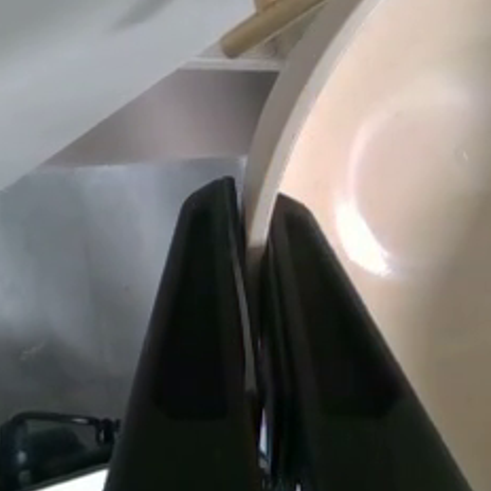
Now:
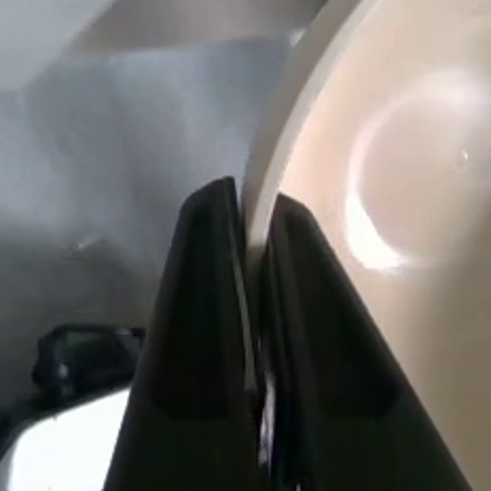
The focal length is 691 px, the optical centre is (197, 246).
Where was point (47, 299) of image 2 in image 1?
[3, 391]
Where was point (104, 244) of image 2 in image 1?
[61, 340]
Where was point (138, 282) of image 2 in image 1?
[93, 378]
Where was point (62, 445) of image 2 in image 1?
out of view
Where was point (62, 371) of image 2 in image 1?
[20, 457]
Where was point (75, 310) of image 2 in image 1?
[29, 403]
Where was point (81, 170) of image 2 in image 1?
[44, 270]
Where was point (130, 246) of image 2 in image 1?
[85, 343]
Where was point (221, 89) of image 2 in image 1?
[177, 202]
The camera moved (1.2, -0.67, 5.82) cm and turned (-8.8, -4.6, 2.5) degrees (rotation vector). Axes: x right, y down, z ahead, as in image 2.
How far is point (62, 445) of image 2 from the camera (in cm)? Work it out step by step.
Same point in image 1: out of view, so can't triangulate
Depth by eye: about 48.7 cm
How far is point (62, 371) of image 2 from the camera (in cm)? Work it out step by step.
Same point in image 1: (20, 457)
Lens distortion: small
With the camera's turn undone = (20, 457) rotated by (8.8, 4.6, -2.5) degrees = (90, 349)
Disparity in x = 90 - 62 = 28 px
Pixels from centre = 90 - 197 = -107 px
Depth = (focal length * move right - pixels from centre * move ahead) / disparity = (691 * 1.2 - (-107) * 5.82) / 28 = (829.2 - (-622.74)) / 28 = 1451.94 / 28 = 51.9 cm
